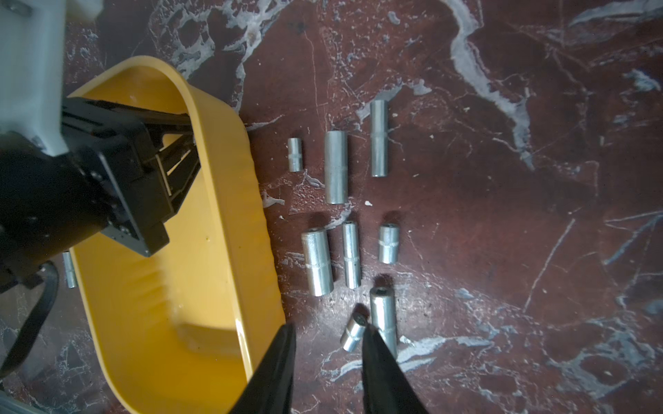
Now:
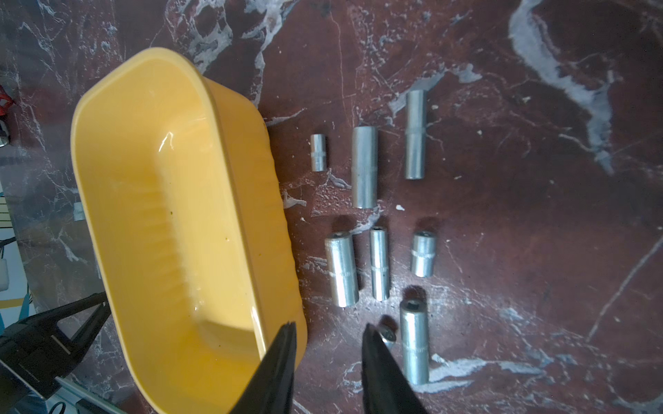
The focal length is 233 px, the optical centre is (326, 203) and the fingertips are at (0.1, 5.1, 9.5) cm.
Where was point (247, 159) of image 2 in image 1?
[228, 160]
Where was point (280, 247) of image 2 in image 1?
[260, 245]
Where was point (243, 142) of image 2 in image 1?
[225, 144]
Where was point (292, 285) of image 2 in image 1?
[271, 281]
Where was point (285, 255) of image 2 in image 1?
[265, 252]
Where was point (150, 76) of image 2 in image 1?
[133, 82]
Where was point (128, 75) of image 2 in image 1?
[112, 80]
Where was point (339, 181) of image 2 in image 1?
[315, 180]
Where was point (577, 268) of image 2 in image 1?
[512, 250]
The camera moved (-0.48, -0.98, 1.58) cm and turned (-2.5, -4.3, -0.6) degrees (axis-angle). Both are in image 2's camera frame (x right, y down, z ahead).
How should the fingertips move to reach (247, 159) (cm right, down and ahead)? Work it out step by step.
Match in image 1: (228, 160)
Lens distortion: small
Corrected for the turn = (228, 160) rotated by (2.5, 4.3, 0.6) degrees = (248, 150)
Parallax in y = 150 − 159 = -9 px, too small to triangulate
Depth by eye ≈ 15.0 cm
Right of the camera ≈ -5.1 cm
Down from the camera ≈ -2.6 cm
From the fingertips = (right, down, depth) − fingertips = (-5.1, -2.6, 15.0) − (0.1, 5.1, 9.5) = (-5.2, -7.7, 5.5) cm
Is that point where the fingertips would close? no
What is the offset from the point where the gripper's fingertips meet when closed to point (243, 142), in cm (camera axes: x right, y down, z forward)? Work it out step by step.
Match in image 1: (225, 144)
Lens distortion: small
Corrected for the turn = (225, 144) rotated by (2.5, 4.3, 0.6) degrees = (245, 134)
Parallax in y = 134 − 142 = -8 px, too small to triangulate
Depth by eye ≈ 14.7 cm
Right of the camera ≈ -5.2 cm
Down from the camera ≈ -3.6 cm
From the fingertips = (right, down, depth) − fingertips = (-5.2, -3.6, 14.7) − (0.1, 5.1, 9.5) = (-5.3, -8.7, 5.2) cm
Is that point where the fingertips would close? no
